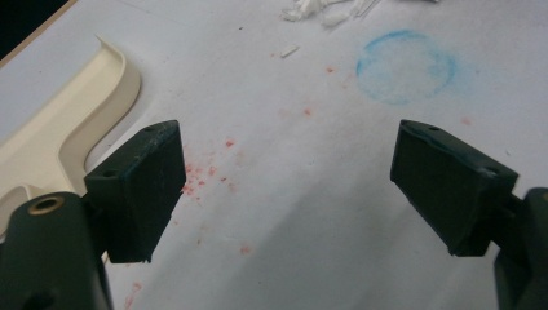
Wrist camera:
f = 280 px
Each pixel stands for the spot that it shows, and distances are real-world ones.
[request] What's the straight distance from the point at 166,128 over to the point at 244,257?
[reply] 0.065 metres
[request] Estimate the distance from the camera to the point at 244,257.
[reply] 0.123 metres
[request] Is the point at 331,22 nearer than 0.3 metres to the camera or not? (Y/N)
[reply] Y
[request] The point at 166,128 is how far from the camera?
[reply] 0.099 metres
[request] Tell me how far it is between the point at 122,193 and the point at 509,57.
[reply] 0.164 metres
